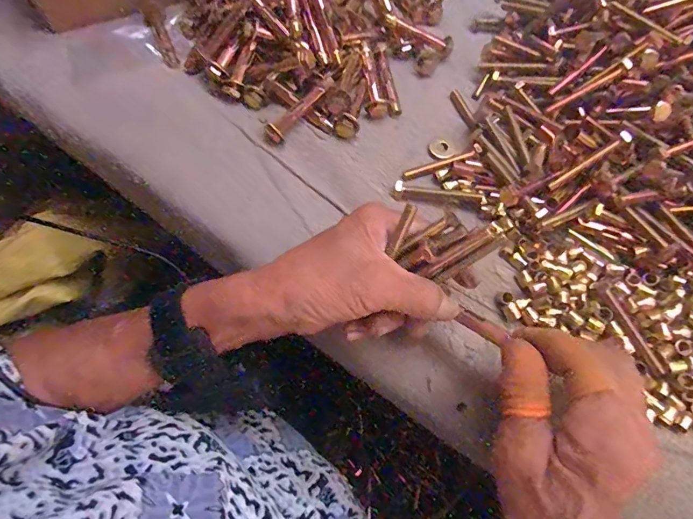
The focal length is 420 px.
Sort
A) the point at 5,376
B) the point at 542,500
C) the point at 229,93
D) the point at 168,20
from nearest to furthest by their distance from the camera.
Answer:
1. the point at 542,500
2. the point at 5,376
3. the point at 229,93
4. the point at 168,20

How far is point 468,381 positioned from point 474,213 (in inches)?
4.72

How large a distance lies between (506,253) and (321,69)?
0.665 ft

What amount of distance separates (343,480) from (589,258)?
0.249 m

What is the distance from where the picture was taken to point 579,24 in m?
0.321

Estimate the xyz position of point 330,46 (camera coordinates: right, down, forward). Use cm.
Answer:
(-1.2, -16.8, 33.0)

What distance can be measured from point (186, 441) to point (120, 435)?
37mm

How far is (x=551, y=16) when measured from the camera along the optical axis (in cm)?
33.1

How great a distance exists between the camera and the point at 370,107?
329mm

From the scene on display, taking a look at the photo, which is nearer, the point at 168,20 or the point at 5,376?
the point at 5,376

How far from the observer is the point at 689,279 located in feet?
0.898

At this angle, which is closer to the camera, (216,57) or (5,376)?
(5,376)

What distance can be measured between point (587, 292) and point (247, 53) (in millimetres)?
301

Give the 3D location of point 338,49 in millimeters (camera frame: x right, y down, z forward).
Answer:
(-5, -167, 334)

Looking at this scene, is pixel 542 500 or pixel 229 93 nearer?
pixel 542 500

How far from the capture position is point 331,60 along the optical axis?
1.098 feet

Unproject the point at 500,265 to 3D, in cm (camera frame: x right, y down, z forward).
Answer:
(10.7, 0.4, 28.5)

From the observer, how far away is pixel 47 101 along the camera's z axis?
1.110 ft

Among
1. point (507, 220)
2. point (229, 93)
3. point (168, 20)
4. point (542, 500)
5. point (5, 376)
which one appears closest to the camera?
point (542, 500)

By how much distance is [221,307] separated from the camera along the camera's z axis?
0.239 m

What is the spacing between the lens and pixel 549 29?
33.0 centimetres

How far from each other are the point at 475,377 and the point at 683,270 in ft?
0.543

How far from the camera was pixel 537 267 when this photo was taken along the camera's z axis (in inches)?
11.06
